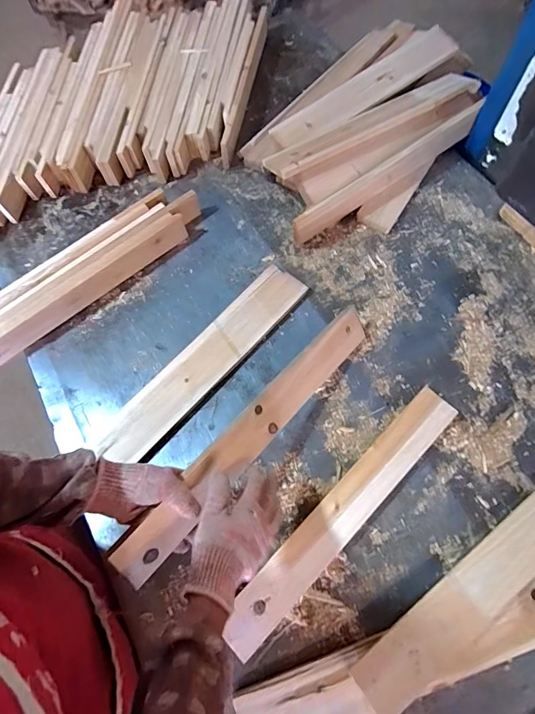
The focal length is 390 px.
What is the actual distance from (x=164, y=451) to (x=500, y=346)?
0.611 meters

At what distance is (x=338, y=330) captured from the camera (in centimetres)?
65.9

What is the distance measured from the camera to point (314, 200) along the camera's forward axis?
74.7cm

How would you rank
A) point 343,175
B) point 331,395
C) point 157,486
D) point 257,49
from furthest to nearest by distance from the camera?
point 257,49 → point 343,175 → point 331,395 → point 157,486

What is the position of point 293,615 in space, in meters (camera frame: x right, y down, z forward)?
(0.038, 0.369, 0.562)

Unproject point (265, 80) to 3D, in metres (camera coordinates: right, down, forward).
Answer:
(-0.006, -0.682, 0.971)

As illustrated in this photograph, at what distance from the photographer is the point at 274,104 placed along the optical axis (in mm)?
960

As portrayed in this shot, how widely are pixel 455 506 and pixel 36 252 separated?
930 millimetres

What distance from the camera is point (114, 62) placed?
36.80 inches

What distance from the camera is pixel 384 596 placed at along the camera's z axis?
0.574 metres

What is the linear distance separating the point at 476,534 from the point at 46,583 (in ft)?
1.873

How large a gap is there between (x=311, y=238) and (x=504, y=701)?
2.548ft

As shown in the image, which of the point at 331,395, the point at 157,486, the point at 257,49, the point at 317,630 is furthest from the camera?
the point at 257,49

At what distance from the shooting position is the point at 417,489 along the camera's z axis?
61.7cm

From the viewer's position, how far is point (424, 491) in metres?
0.615

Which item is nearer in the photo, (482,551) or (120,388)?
(482,551)

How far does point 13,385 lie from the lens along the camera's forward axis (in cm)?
149.3

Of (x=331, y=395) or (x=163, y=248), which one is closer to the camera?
(x=331, y=395)

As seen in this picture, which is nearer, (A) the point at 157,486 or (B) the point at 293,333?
(A) the point at 157,486

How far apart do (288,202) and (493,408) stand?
1.849ft

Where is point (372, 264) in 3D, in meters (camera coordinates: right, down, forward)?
(0.206, -0.182, 0.774)

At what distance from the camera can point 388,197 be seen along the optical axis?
0.830 meters

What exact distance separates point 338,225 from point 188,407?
0.473 meters
